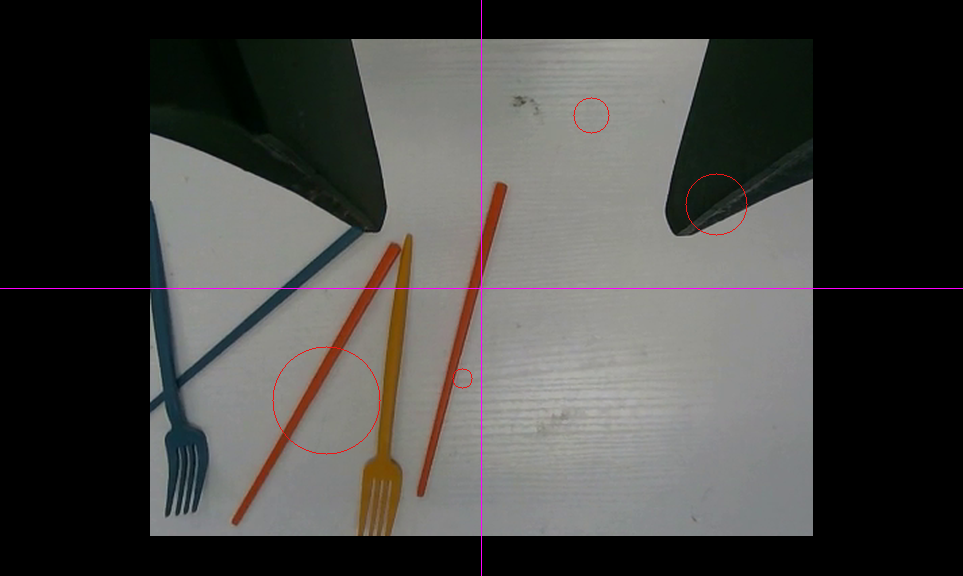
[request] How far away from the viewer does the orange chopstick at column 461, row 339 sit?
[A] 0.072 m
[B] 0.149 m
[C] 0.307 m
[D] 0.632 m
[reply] C
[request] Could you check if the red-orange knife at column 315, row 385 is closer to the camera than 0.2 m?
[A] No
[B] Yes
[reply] A
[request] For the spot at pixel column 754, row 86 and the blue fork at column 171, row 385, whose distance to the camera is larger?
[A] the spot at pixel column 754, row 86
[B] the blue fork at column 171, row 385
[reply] B
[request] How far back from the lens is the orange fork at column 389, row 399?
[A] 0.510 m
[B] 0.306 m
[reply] B
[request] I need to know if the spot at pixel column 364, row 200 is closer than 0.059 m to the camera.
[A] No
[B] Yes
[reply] A
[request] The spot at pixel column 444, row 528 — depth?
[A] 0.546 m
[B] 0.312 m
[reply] B
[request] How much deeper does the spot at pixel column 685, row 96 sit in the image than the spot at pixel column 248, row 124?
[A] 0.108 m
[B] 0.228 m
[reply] B
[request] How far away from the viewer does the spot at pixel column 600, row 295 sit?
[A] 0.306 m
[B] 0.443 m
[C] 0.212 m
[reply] A
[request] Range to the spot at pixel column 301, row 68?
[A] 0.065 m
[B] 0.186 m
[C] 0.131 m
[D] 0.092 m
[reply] D
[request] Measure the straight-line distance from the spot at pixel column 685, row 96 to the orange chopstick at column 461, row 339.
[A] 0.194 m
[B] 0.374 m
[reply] A
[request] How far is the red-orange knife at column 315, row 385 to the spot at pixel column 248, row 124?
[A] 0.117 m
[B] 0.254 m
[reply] B
